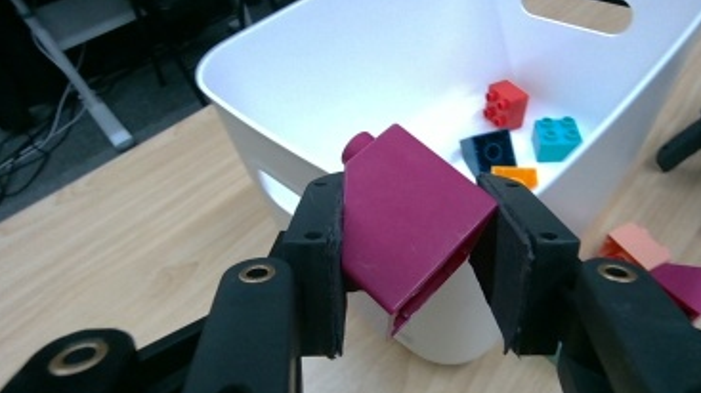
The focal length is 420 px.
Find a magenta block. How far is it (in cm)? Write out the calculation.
Location: (417, 210)
Edges: (344, 173), (450, 272)
Size in pixels = √((450 − 344)² + (272 − 173)²) = 145 px
Actual size ≈ 3.6 cm
Depth = focal length × actual size ÷ size in pixels = 420 × 3.6 ÷ 145 = 10.4 cm
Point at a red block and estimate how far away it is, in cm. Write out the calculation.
Location: (507, 98)
Edges: (486, 100), (523, 109)
Size in pixels = √((523 − 486)² + (109 − 100)²) = 38 px
Actual size ≈ 3.2 cm
Depth = focal length × actual size ÷ size in pixels = 420 × 3.2 ÷ 38 = 35.4 cm
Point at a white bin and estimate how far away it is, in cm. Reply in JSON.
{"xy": [358, 63], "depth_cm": 28.9}
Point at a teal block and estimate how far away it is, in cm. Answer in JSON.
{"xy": [558, 138], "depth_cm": 32.3}
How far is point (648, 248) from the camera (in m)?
0.245
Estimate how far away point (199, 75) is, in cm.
19.5
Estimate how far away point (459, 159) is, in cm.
34.8
